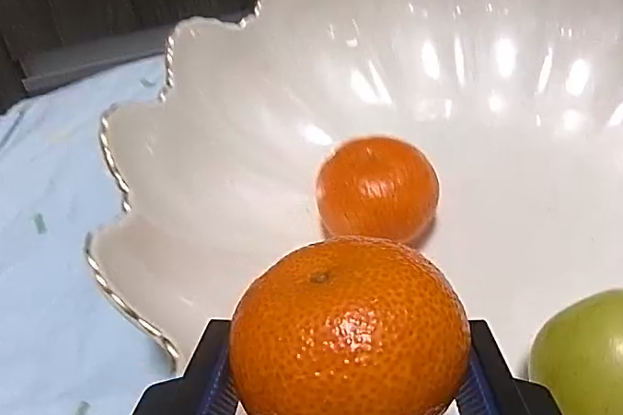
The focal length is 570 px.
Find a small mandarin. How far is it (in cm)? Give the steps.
Location: (375, 185)
Endpoints: (318, 182), (438, 194)
Size in the image = √((438 − 318)² + (194 − 182)²) = 121 px
Actual size ≈ 4.5 cm
Depth = focal length × actual size ÷ size in the image = 570 × 4.5 ÷ 121 = 21.2 cm
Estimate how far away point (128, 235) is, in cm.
16.8
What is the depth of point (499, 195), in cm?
24.1
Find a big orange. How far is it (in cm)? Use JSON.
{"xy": [350, 343], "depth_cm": 9.2}
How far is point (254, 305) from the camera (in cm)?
10.2
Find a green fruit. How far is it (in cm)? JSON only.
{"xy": [605, 355], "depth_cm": 13.9}
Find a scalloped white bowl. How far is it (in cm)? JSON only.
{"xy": [605, 140], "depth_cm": 25.7}
